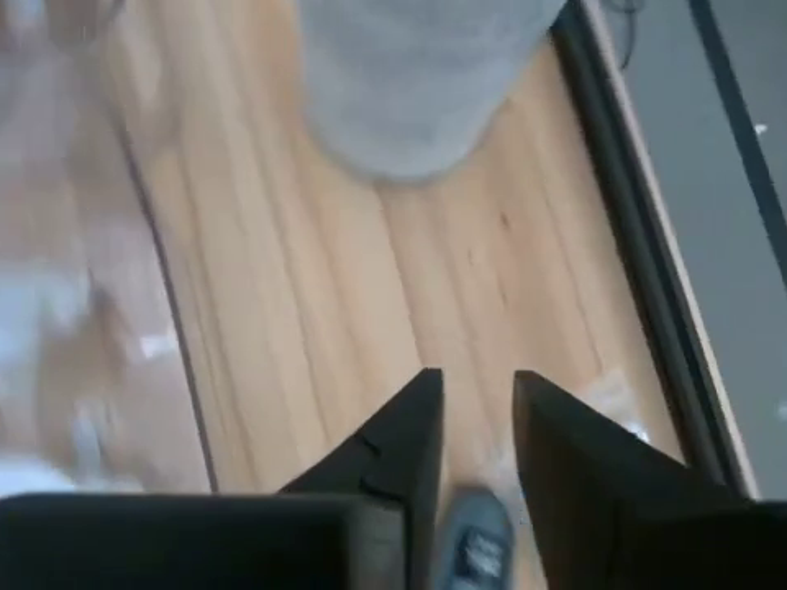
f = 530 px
Considering only the image's vertical axis, the way the black frame rail at <638, 281> lies from the stick at <477, 549> is up.
To line up with the black frame rail at <638, 281>, the gripper should sidestep right.
In the photo, the stick at <477, 549> appears, relative to the black frame rail at <638, 281>, more to the left.
